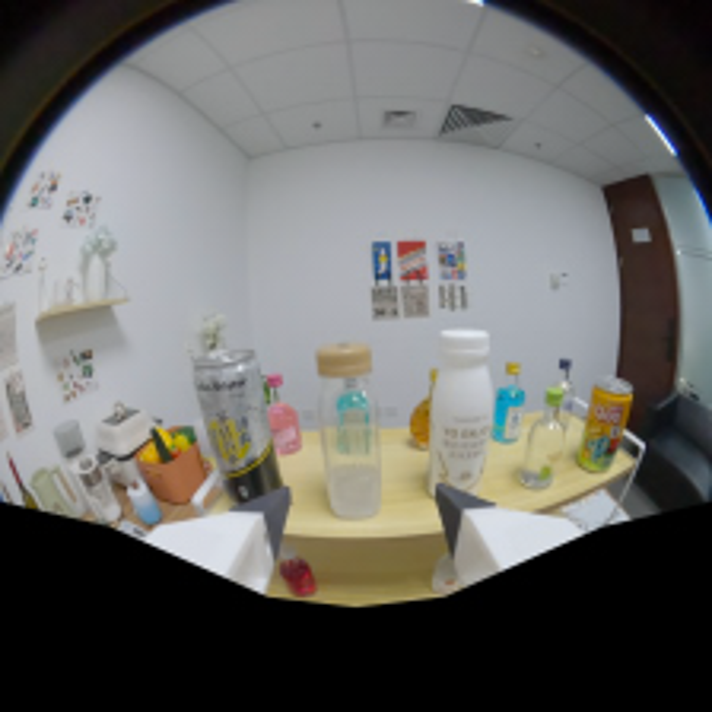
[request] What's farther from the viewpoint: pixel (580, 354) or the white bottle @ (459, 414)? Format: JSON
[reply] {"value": "pixel (580, 354)"}
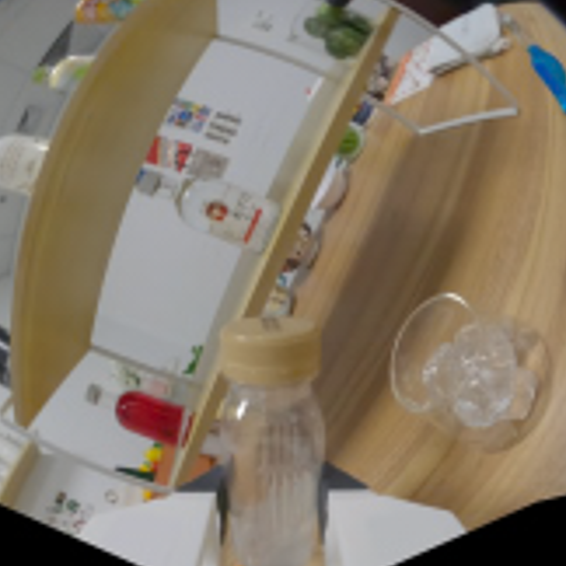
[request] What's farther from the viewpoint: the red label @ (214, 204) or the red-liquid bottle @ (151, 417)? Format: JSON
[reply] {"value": "red-liquid bottle"}
